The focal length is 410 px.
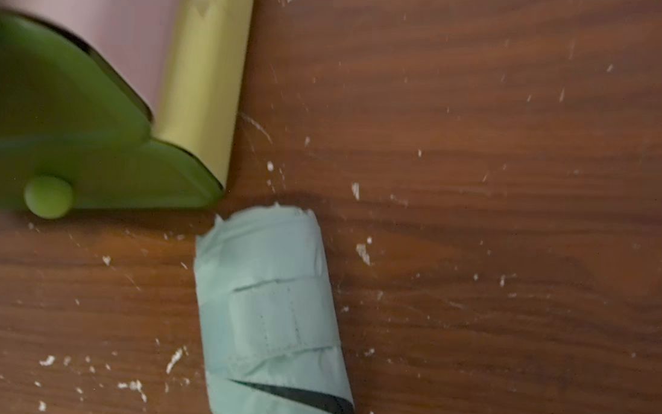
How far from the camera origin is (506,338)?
0.209 m

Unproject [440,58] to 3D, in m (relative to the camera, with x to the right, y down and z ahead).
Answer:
(0.069, -0.090, 0.274)

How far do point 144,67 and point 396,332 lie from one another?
17.1cm

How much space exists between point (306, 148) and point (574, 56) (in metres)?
0.170

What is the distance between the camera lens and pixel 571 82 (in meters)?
0.257

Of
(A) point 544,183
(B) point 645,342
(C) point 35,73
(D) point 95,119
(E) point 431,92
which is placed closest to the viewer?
(C) point 35,73

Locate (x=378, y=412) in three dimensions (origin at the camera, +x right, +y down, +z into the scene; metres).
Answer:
(0.023, 0.095, 0.204)

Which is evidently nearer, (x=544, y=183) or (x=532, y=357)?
(x=532, y=357)

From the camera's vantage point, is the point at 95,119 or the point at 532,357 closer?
the point at 95,119

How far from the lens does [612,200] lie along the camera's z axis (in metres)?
0.228

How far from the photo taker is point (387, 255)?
23.1 centimetres

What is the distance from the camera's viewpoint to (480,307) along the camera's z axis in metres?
0.216

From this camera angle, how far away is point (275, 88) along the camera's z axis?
0.284 m

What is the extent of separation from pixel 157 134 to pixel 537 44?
0.235 m

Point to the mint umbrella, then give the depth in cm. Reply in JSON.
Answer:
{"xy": [273, 372], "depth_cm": 17.4}

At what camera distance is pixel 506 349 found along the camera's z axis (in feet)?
0.681

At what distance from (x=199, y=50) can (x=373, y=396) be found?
7.48 inches

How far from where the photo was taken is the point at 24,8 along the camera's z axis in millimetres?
125
